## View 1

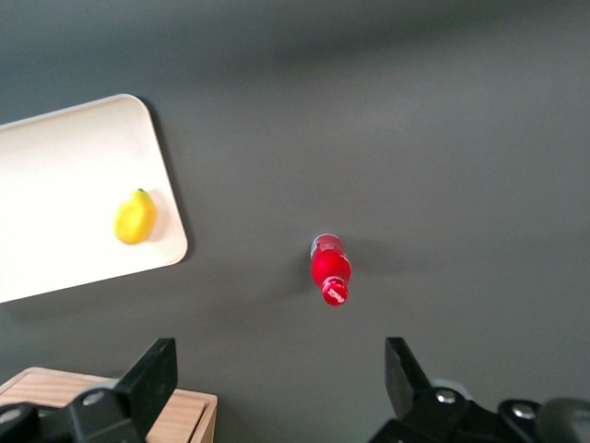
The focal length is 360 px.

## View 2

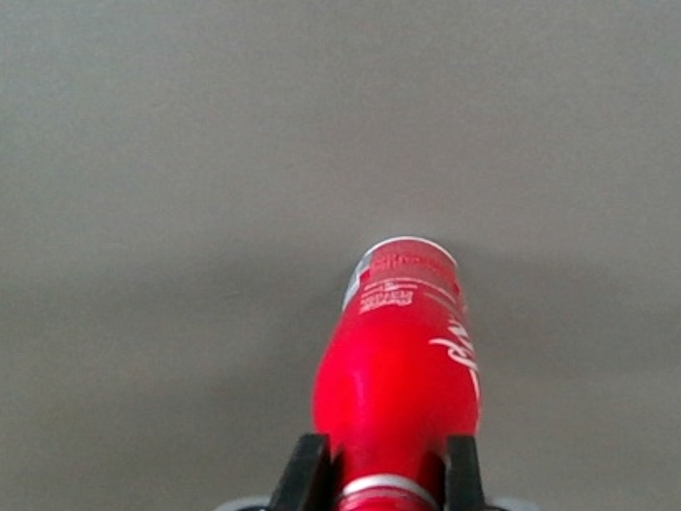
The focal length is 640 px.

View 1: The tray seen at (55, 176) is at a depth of 539 millimeters.
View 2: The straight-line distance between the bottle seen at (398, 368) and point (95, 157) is 189 millimeters.
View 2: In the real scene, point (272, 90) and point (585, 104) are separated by 132 millimeters, point to point.
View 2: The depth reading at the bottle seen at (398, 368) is 162 millimeters.
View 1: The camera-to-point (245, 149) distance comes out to 529 millimeters.
